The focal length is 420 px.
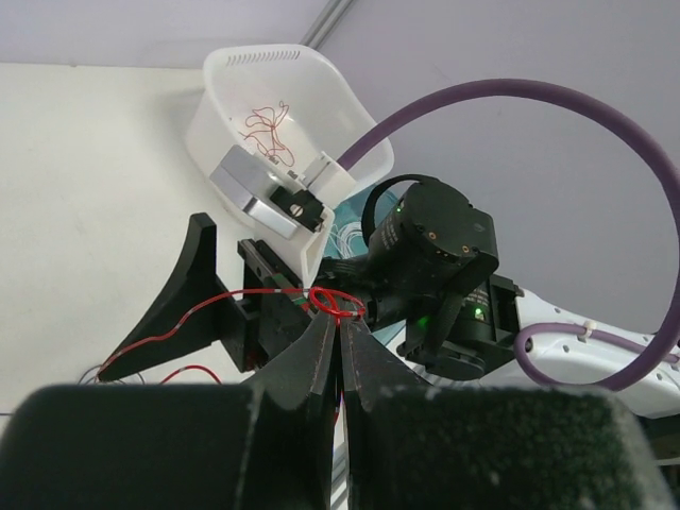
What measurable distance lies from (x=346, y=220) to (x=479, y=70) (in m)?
0.37

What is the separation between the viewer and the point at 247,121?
2.609 ft

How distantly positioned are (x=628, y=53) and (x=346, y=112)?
475mm

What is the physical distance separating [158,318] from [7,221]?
1.176 ft

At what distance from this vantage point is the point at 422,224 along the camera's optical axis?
9.38 inches

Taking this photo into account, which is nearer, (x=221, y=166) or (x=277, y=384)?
(x=277, y=384)

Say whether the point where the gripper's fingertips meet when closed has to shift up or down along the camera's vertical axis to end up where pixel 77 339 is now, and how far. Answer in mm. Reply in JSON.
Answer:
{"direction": "down", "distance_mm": 72}

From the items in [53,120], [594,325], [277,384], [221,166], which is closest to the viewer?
[277,384]

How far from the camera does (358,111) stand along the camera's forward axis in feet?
2.73

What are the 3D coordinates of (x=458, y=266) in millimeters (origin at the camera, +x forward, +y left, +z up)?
(246, -68, -3)

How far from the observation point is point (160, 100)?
69.7cm

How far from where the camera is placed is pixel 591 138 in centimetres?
65.9

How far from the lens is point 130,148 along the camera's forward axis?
24.55 inches

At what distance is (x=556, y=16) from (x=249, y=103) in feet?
1.76

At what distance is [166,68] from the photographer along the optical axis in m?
0.73

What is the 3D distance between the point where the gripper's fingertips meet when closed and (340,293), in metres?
0.11

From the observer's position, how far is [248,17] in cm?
74.2

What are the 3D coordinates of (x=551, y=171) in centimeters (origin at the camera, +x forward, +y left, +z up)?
(70.9, -35.8, 15.4)

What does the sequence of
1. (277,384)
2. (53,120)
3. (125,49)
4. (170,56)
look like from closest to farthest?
(277,384)
(53,120)
(125,49)
(170,56)

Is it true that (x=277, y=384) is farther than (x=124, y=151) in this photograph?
No

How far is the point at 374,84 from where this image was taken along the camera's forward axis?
0.86 metres

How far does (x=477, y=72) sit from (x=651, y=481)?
0.82 m

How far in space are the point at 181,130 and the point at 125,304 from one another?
324 millimetres

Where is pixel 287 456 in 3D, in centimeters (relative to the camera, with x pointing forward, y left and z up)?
(5.3, 0.7, -2.5)

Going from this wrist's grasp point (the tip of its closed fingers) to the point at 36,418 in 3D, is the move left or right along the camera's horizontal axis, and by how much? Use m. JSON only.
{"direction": "left", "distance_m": 0.023}

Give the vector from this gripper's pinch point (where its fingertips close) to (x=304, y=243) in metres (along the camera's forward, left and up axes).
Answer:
(0.075, 0.019, 0.027)

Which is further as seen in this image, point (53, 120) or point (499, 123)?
point (499, 123)
